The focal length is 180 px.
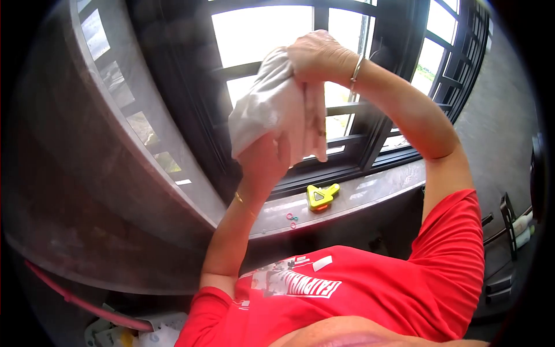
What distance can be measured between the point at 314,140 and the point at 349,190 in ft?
1.122

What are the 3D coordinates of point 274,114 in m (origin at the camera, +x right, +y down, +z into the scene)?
(0.006, -0.091, 0.244)

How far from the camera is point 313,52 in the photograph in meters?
0.194

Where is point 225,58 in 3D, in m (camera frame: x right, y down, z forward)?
(-0.105, -0.277, 0.335)

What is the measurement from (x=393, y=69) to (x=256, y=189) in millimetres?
406

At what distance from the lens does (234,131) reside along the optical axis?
0.924 feet

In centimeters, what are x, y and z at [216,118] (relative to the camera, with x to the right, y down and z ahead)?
(-12.7, -13.9, 38.5)

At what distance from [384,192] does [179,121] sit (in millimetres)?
716

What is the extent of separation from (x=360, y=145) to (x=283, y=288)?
512mm

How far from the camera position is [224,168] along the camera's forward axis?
483 millimetres

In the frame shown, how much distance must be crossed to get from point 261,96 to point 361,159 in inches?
19.70

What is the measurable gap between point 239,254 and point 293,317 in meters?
0.200

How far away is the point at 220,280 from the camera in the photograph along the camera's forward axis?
0.292 metres

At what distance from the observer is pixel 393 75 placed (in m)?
0.163

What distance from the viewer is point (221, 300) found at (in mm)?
223

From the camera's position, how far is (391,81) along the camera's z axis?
0.544 ft

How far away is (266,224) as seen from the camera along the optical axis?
57.3cm

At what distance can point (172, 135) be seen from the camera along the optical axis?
28.0 cm
